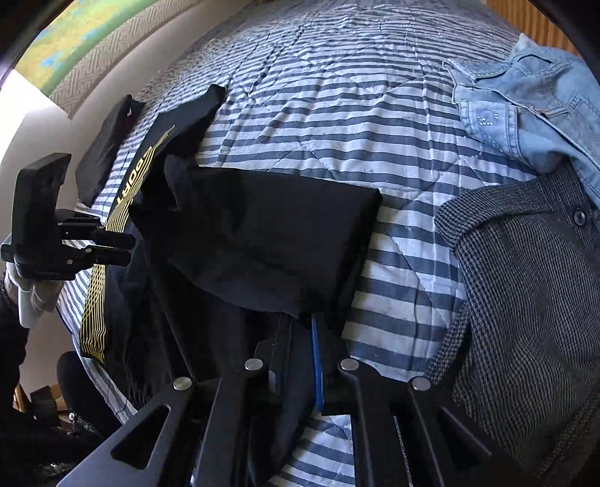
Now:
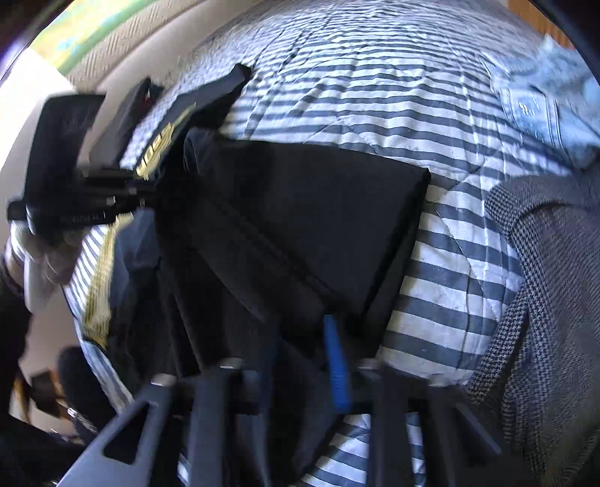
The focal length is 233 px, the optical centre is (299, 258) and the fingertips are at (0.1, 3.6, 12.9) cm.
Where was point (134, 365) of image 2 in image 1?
[132, 375]
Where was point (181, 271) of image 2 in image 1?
[169, 291]
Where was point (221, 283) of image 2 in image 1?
[205, 300]
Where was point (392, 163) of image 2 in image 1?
[347, 187]
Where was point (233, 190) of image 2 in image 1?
[208, 216]
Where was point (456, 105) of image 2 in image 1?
[414, 121]
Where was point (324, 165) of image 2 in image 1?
[286, 192]
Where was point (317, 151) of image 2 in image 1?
[279, 180]
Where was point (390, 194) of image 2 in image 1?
[342, 219]
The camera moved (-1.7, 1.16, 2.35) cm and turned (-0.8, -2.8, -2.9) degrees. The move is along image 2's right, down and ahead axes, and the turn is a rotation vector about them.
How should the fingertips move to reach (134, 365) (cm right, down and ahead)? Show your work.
In image 1: (132, 375)
Lens distortion: too large to triangulate
Estimated depth ≈ 16.9 cm
Right of the camera ≈ -16.4 cm
Down from the camera ≈ 10.6 cm
From the fingertips = (right, down, depth) - fingertips = (-16.4, 10.6, 16.9) - (0.1, 3.6, 12.9) = (-16.5, 7.0, 4.0) cm
Between the fingers? no
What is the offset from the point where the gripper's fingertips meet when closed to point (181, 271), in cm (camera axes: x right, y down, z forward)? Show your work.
In image 1: (169, 291)
Lens distortion: too large to triangulate
Estimated depth ≈ 16.8 cm
Right of the camera ≈ -9.4 cm
Down from the camera ≈ 1.1 cm
From the fingertips = (right, down, depth) - fingertips = (-9.4, 1.1, 16.8) - (0.1, 3.6, 12.9) = (-9.5, -2.5, 3.9) cm
Between the fingers? no
